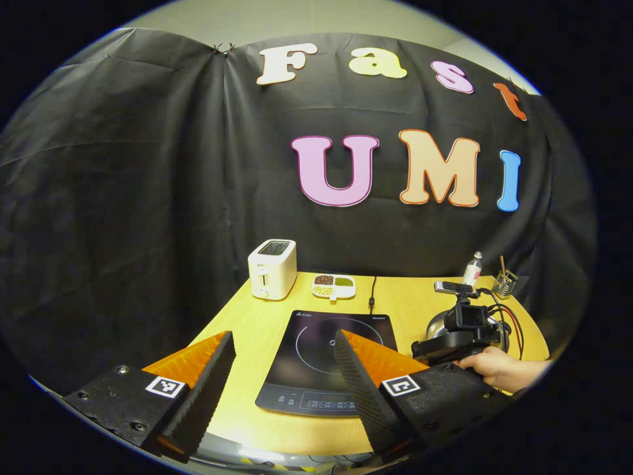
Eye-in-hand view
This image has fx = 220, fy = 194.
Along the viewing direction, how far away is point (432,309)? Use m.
0.596 m

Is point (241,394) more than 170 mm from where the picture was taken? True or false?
True

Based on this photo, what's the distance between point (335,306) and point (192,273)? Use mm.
536 mm

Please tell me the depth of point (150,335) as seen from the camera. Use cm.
44.7 cm

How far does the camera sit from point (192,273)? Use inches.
26.8 in

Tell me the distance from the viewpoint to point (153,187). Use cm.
48.4 cm

